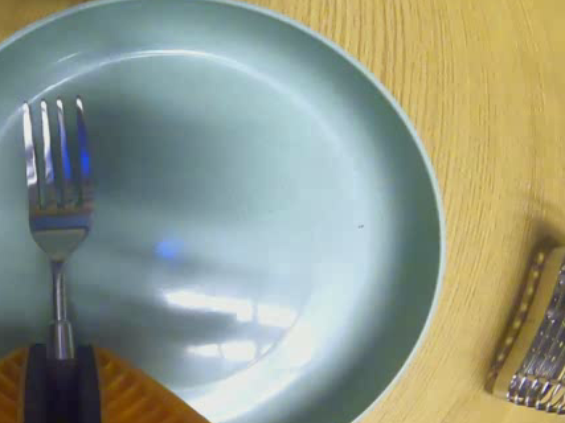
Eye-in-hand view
Question: Depth estimate for the round pale blue-green plate @ (269, 90), please. Report lengths in cm.
Answer: 17.8 cm

Question: Please determine how far apart pixel (163, 366) and pixel (417, 152) are. Report lengths in cm.
Answer: 13.7 cm

Question: Tell me the distance from the camera to pixel (163, 366). Report lengths in cm.
Answer: 15.7 cm

Question: Which of the two, pixel (11, 61) or pixel (233, 157), is further from the camera?
Answer: pixel (233, 157)

Question: Estimate the distance between the camera and the shiny metal fork @ (57, 181). Report lengths in cm.
Answer: 13.9 cm

Question: The round pale blue-green plate @ (269, 90) and the shiny metal fork @ (57, 181): distance? Report lengths in cm.
Answer: 9.7 cm

